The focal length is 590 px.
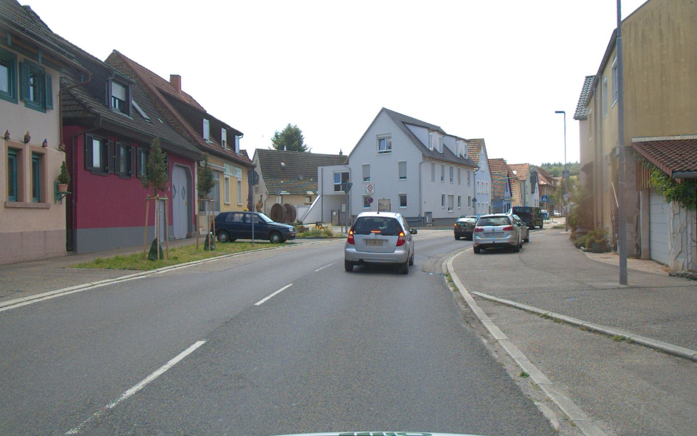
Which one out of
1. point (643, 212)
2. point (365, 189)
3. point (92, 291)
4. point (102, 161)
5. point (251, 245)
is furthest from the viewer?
point (365, 189)

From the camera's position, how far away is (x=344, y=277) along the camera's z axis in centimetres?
1470

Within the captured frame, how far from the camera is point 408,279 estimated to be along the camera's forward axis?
14.3 metres

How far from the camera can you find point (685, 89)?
1745 cm

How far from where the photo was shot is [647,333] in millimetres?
7181

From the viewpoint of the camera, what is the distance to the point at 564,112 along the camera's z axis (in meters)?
41.8

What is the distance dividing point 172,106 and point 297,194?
44015 millimetres

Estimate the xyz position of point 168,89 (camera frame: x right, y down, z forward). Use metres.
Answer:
(-12.19, -7.85, 38.53)

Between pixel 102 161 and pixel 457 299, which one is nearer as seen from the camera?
pixel 457 299

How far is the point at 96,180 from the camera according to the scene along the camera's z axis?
68.9 ft

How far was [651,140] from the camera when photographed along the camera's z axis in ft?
58.1

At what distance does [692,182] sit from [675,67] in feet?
21.5

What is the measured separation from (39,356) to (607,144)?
2112cm

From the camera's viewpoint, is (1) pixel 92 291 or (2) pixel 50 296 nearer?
(2) pixel 50 296

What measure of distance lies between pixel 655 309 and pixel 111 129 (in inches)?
731

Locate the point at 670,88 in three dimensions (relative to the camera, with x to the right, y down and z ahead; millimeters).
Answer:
(9501, -3608, 17588)

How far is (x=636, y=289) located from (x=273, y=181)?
6920 centimetres

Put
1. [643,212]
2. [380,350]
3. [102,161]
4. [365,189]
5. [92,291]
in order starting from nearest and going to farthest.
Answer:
1. [380,350]
2. [92,291]
3. [643,212]
4. [102,161]
5. [365,189]

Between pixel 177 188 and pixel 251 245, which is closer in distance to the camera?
pixel 251 245

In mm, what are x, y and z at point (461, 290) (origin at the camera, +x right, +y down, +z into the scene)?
(2249, 1510, 12225)

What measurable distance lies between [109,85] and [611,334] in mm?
20808

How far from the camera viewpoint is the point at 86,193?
66.6ft

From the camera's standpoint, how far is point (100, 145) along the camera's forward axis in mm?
21733
